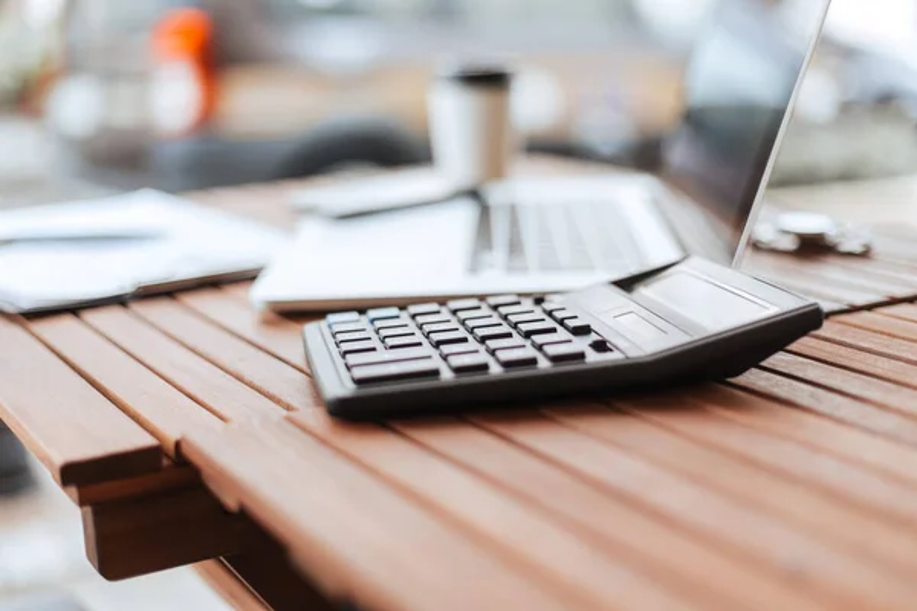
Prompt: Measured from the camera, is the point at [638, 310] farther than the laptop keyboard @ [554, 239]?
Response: No

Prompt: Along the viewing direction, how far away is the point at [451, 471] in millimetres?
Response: 574 mm

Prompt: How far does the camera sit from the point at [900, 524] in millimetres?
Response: 542 mm

